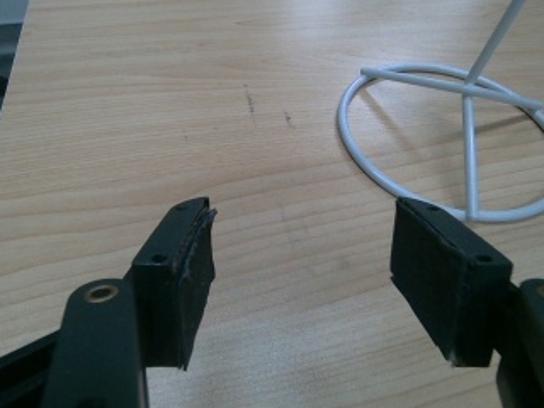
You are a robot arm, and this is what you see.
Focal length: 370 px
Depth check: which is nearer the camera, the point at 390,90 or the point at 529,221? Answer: The point at 529,221 is nearer.
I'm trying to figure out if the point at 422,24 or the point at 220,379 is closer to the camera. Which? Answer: The point at 220,379 is in front.
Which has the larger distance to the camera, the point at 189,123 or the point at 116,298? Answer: The point at 189,123.
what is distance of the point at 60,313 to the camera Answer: Around 0.149 m.
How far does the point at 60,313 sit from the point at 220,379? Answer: It's about 0.071 m.
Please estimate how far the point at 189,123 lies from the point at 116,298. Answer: Somewhere around 0.170 m.
